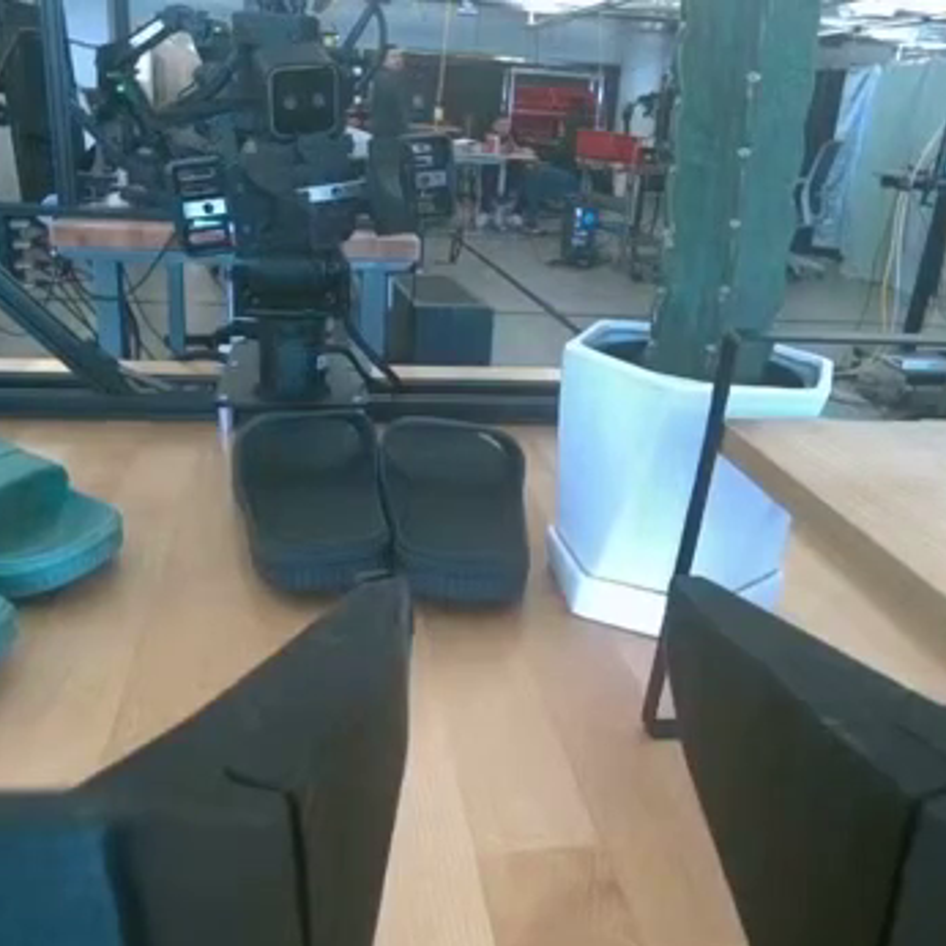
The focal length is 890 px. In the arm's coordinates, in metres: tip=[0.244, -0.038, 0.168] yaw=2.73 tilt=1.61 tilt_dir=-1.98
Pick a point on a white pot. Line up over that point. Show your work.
White pot: at (635, 408)
Where the gripper would land: below the image
Gap right in the image ≈ 0.075 m
Gap up in the image ≈ 0.316 m
Image right, in the arm's axes = (cos(yaw), sin(yaw)) = (cos(2.73), sin(2.73)) = (-0.916, 0.400)
Image up, in the arm's axes = (-sin(yaw), cos(yaw)) = (-0.400, -0.916)
Move = gap right × image right + gap up × image up = 0.075 × (-0.916, 0.400) + 0.316 × (-0.400, -0.916) = (-0.195, -0.259) m
Goal = tip + move = (0.244, -0.038) + (-0.195, -0.259) = (0.049, -0.297) m
Length of the move = √((-0.195)² + (-0.259)²) = 0.324 m
Already lined up (within 0.02 m)? 0.324 ≥ 0.02, so no
